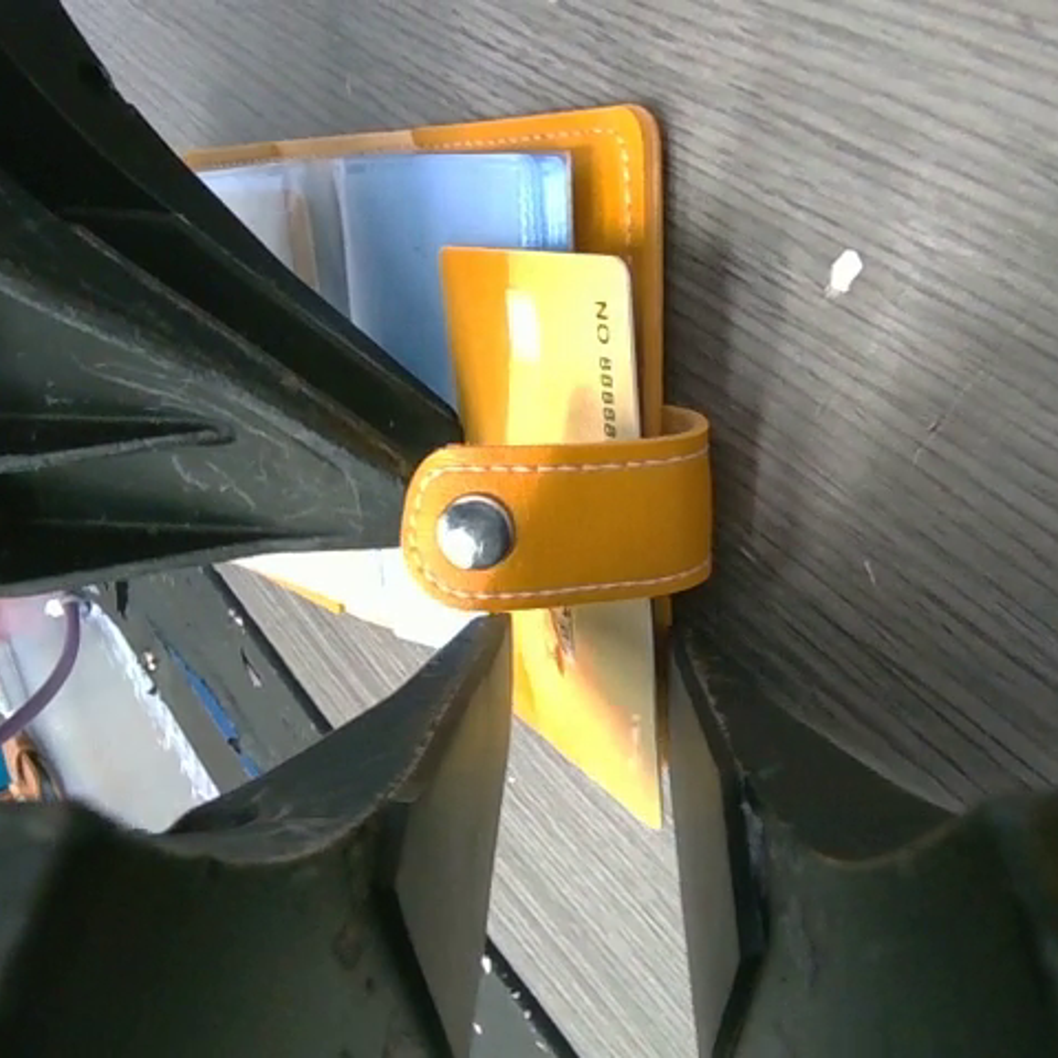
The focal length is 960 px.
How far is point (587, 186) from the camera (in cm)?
13.2
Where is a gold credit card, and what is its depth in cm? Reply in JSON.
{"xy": [536, 307], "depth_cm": 13.2}
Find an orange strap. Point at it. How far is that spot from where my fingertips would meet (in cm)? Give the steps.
Where the fingertips would meet: pixel (578, 640), depth ~ 14.9 cm
Orange strap: pixel (602, 501), depth ~ 12.0 cm
Ahead = object depth - fingertip depth = 12.0 - 14.9 = -2.9 cm
Right of the fingertips ~ 0.4 cm
Down from the fingertips ~ -2.1 cm
Straight-line distance = sqrt(ahead**2 + right**2 + down**2) = sqrt((-2.9)**2 + 0.4**2 + (-2.1)**2) = 3.6 cm
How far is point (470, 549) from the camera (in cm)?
11.7
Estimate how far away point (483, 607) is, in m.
0.119
